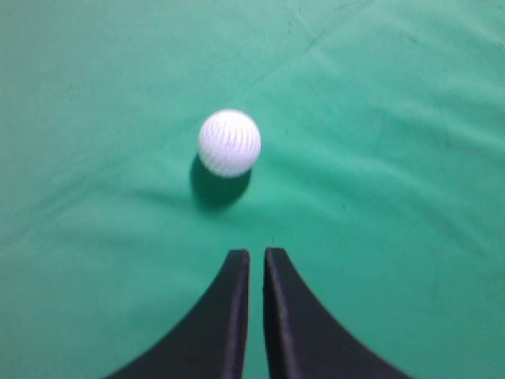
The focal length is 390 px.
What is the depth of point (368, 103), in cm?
28.0
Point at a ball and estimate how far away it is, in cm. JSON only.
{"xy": [229, 137], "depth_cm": 22.9}
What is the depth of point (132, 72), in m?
0.27
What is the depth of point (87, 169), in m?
0.26
